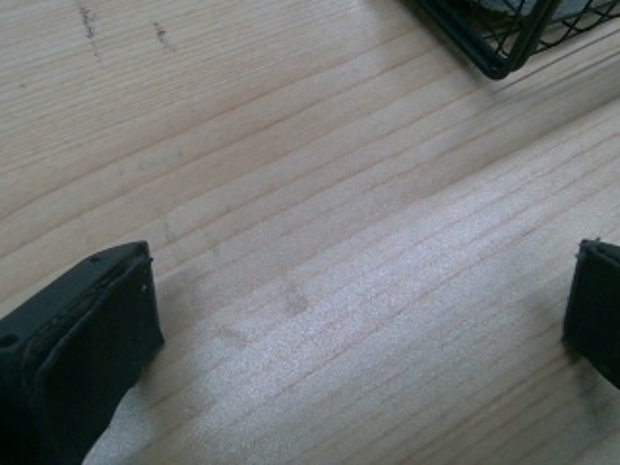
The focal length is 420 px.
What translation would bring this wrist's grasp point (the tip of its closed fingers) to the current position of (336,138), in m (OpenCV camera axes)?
(-0.004, -0.035, 0.008)

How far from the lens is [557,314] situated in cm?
9.9

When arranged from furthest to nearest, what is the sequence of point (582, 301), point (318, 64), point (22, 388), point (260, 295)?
point (318, 64) > point (260, 295) > point (582, 301) > point (22, 388)

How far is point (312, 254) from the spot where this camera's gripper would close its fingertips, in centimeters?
1.3

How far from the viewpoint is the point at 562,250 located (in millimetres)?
105

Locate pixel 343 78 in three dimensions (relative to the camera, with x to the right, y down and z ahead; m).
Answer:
(0.011, -0.048, 0.130)

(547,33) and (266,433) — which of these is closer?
(266,433)

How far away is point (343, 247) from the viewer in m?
0.107

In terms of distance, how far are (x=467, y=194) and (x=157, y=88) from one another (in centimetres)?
9.7

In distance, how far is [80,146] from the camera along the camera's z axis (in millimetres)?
121

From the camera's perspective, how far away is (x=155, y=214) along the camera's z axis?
0.112 meters

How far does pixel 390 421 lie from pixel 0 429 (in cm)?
6.9

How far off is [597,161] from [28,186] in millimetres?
158

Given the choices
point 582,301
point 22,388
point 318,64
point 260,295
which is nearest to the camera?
point 22,388

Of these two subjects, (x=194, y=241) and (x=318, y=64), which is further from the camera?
(x=318, y=64)

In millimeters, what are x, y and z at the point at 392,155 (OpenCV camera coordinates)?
(23, -22, 118)

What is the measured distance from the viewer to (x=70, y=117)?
0.126 metres

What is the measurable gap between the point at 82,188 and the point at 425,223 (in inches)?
3.66

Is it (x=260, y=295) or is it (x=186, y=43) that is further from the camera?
(x=186, y=43)

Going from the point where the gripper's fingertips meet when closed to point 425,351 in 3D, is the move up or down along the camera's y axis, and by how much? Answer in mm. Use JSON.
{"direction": "down", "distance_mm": 20}

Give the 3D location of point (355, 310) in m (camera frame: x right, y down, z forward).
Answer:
(0.011, 0.019, 0.100)

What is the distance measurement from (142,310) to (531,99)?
12.2cm

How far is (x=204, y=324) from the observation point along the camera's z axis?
0.100 m

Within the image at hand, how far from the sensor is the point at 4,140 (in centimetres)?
12.2

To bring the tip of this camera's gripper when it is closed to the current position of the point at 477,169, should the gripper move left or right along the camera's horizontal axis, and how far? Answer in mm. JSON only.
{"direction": "right", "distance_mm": 35}

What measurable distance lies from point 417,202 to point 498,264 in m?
0.026

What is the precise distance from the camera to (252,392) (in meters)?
0.093
